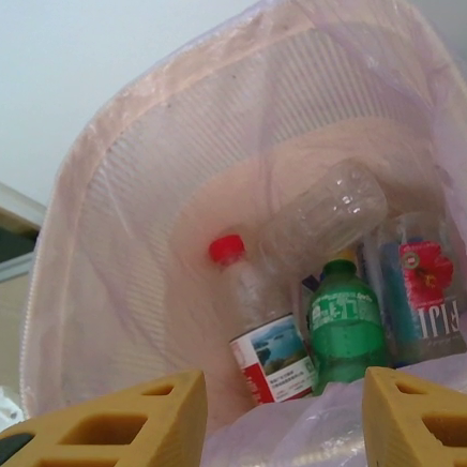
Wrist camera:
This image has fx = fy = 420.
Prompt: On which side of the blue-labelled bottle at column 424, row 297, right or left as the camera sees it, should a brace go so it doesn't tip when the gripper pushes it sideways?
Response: right

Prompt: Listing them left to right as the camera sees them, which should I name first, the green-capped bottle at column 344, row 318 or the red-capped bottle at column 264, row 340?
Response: the red-capped bottle

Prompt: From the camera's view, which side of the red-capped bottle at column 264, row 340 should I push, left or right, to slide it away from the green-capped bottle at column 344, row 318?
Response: right

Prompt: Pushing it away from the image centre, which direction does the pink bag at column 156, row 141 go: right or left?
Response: left

